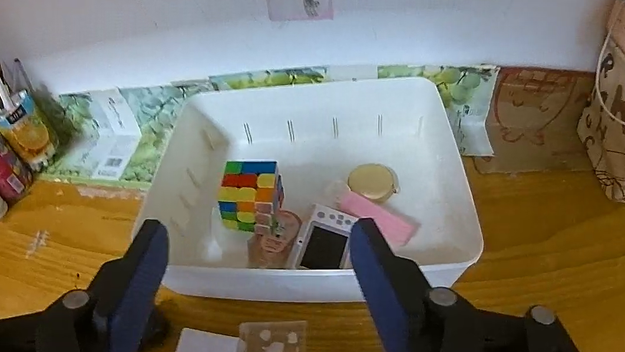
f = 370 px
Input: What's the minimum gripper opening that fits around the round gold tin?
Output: 5.7 centimeters
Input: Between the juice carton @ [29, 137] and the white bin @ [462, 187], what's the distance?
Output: 61.6 centimeters
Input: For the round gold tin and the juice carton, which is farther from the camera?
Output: the juice carton
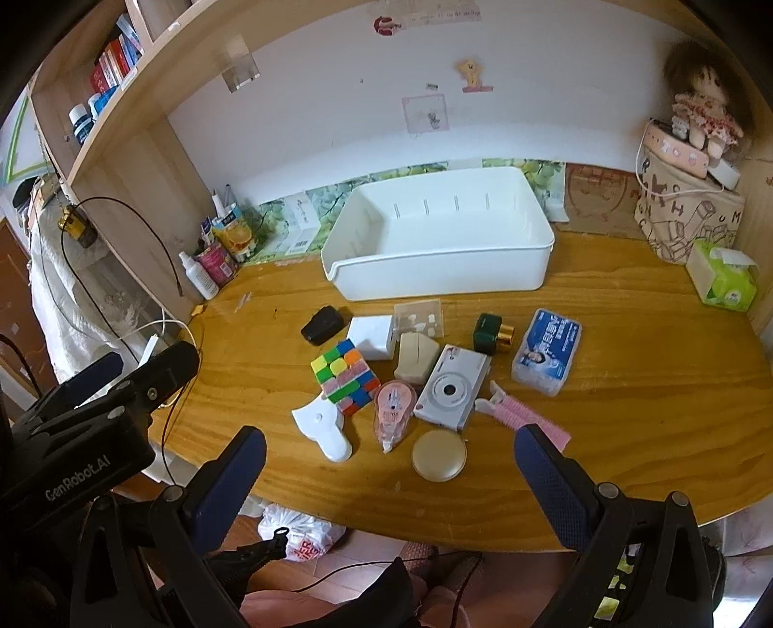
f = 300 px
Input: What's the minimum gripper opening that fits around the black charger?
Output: 6.1 centimeters
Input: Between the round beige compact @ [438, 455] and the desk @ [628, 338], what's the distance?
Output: 28.0 centimeters
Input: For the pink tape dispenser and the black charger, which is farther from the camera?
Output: the black charger
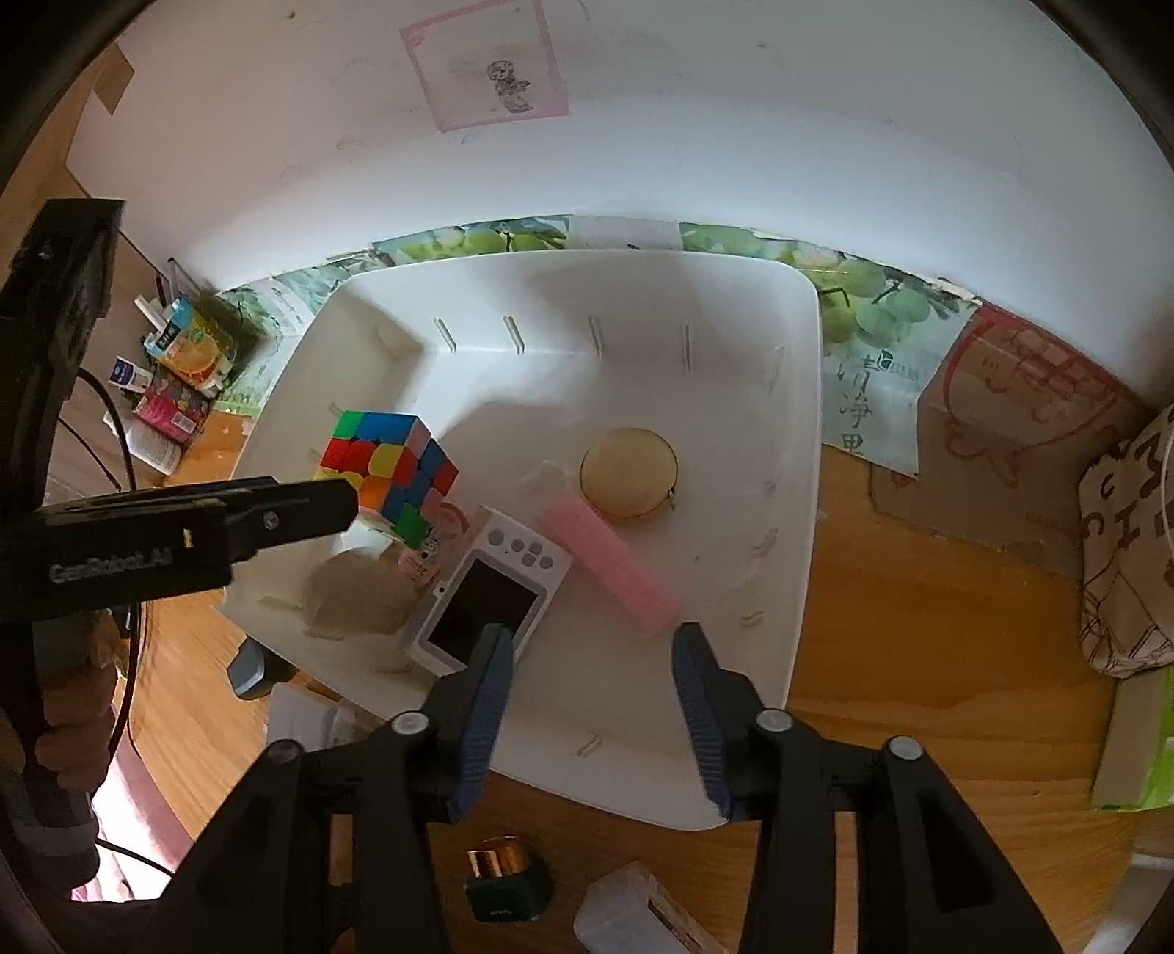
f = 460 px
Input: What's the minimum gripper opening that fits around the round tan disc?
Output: 5.4 centimeters
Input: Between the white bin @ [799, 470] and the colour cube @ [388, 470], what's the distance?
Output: 18.3 centimeters
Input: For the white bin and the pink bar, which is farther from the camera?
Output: the pink bar
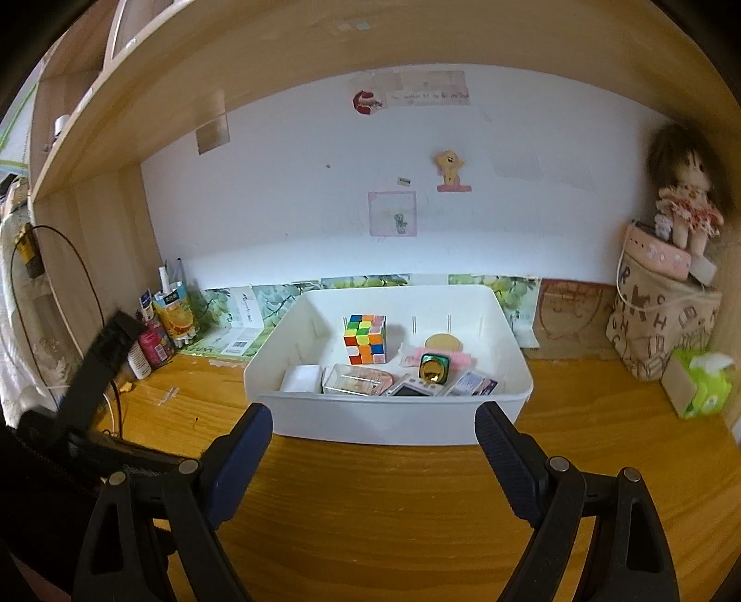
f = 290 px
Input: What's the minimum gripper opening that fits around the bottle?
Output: 3.8 centimeters
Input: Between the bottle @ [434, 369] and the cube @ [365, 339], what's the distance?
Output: 10.9 centimeters
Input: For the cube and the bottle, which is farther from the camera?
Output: the cube
